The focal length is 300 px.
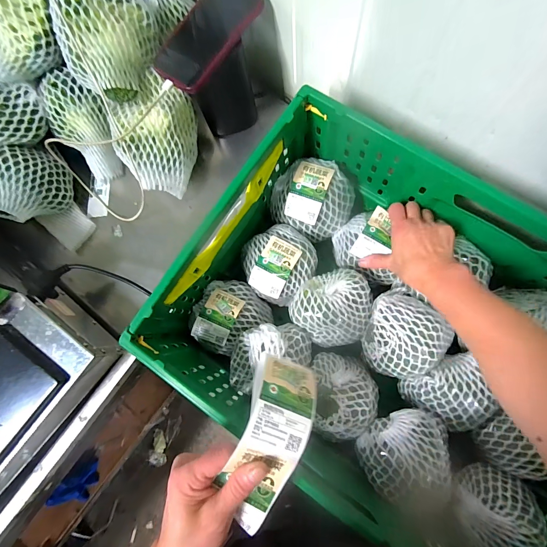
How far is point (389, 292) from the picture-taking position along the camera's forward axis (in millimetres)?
439

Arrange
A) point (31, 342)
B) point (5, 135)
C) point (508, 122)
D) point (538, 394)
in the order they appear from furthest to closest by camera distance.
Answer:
point (5, 135), point (31, 342), point (508, 122), point (538, 394)

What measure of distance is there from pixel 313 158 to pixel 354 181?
8.2 centimetres

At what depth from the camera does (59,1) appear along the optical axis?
1.315 ft

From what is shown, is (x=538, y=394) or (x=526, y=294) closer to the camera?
(x=538, y=394)

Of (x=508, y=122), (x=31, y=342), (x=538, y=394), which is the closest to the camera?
(x=538, y=394)

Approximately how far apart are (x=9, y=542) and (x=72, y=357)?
1.196ft

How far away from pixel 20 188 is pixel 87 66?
0.213 meters

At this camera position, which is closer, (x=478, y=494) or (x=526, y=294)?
(x=478, y=494)

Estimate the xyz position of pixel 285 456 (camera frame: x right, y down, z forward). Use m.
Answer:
(0.011, 0.162, 0.252)

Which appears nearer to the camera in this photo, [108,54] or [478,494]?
[478,494]

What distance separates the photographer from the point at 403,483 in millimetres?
356

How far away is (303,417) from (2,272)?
1.547ft

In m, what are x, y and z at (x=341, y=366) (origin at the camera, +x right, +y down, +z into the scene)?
(0.101, 0.140, 0.430)

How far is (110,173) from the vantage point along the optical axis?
0.555m

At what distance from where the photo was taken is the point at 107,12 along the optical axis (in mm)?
424

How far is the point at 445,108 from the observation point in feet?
1.321

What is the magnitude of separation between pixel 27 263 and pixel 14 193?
0.120 m

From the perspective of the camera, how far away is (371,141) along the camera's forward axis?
0.399 meters

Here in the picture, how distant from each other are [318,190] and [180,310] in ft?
0.928

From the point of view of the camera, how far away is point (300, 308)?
1.414 ft

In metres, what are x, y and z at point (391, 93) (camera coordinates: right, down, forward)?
(0.167, -0.250, 0.436)

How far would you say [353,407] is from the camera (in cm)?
40.1
